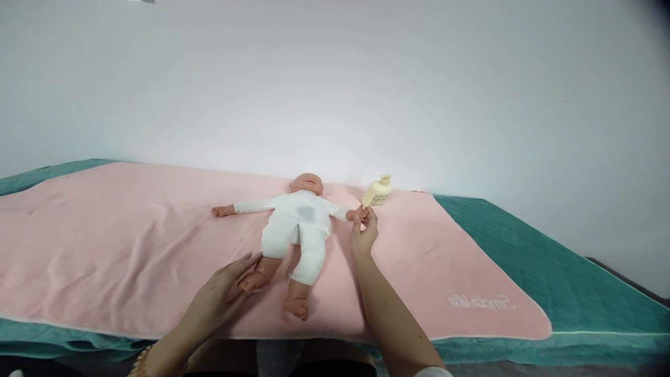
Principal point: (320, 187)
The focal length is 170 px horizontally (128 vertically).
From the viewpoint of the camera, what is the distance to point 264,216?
1.607 ft

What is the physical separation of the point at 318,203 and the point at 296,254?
0.18 metres

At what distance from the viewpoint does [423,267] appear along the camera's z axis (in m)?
0.40

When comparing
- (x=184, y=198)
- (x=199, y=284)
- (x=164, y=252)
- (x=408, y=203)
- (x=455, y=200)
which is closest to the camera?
(x=199, y=284)

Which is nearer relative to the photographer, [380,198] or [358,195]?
[380,198]

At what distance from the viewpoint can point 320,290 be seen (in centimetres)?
32.3

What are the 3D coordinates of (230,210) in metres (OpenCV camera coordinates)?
(-0.250, 0.084, 0.458)

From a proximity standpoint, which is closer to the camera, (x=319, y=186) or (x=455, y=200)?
(x=319, y=186)

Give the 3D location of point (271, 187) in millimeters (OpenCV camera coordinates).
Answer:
(-182, 1, 618)

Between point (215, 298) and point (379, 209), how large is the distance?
516mm

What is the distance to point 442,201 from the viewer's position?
0.74m

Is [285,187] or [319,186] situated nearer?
[319,186]

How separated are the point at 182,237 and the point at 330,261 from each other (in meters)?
0.35

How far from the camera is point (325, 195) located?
2.081 feet

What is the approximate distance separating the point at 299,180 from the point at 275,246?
0.29 meters

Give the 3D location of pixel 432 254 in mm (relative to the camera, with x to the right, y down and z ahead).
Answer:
(295, 232, 434)

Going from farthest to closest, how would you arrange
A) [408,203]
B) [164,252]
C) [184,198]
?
[408,203] > [184,198] > [164,252]

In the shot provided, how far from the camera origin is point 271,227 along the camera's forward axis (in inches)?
13.27

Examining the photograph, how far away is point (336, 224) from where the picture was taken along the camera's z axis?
0.49 metres

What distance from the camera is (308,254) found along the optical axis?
35.0cm

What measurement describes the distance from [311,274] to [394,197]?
1.671 ft

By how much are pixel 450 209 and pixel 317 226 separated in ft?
2.02

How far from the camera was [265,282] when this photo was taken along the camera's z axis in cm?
27.8
